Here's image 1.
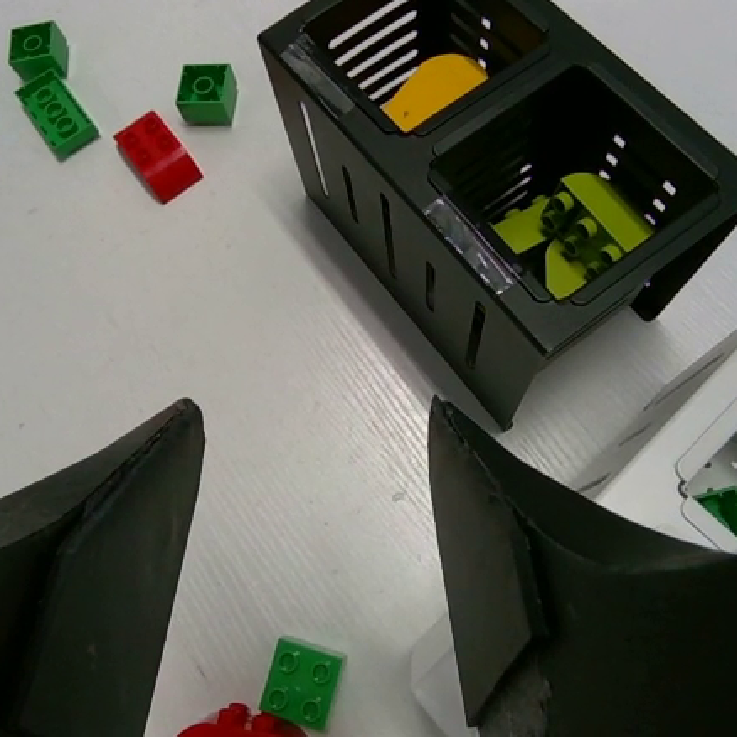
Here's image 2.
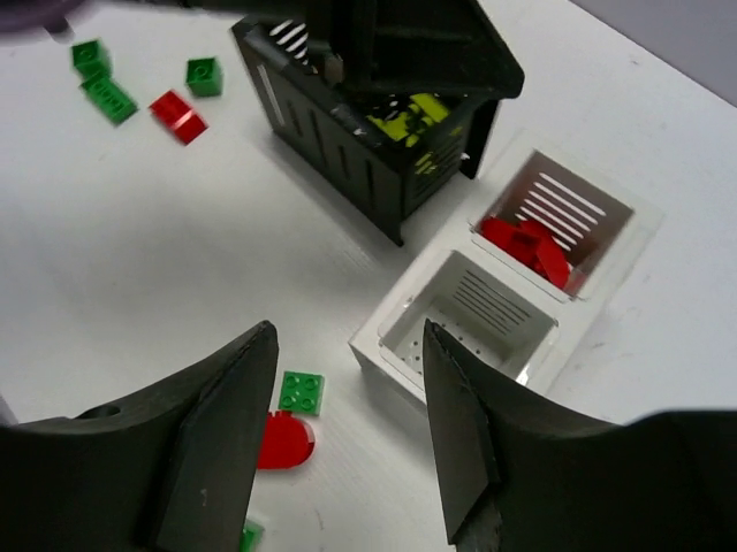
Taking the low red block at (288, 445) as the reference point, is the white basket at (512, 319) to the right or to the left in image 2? Right.
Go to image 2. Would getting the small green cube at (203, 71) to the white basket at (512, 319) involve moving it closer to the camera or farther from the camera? Closer.
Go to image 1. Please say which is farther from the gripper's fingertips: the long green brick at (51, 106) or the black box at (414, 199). The long green brick.
